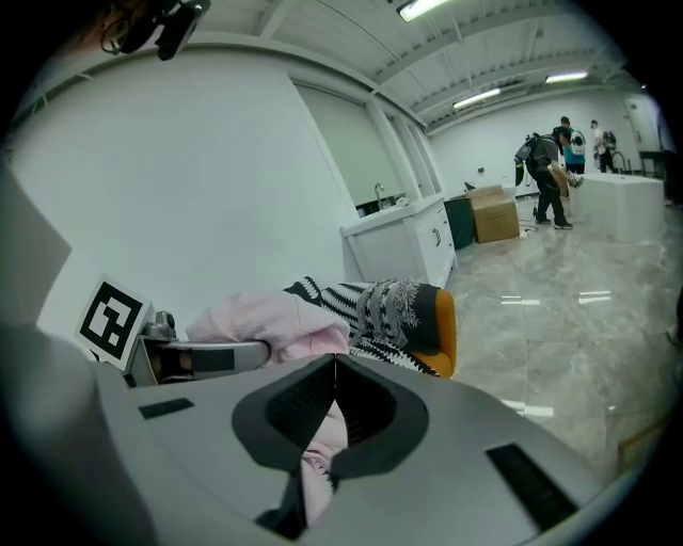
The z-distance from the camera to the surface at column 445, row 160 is 343.8 cm.
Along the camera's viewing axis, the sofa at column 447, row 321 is 39.3 cm out.
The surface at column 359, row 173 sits 149.6 cm from the camera.
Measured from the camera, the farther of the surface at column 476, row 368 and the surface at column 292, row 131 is the surface at column 292, row 131.
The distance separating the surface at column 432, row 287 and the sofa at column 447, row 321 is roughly 10.7 cm.
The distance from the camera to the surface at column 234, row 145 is 62.8 cm.
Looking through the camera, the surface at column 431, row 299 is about 40.6 cm away.
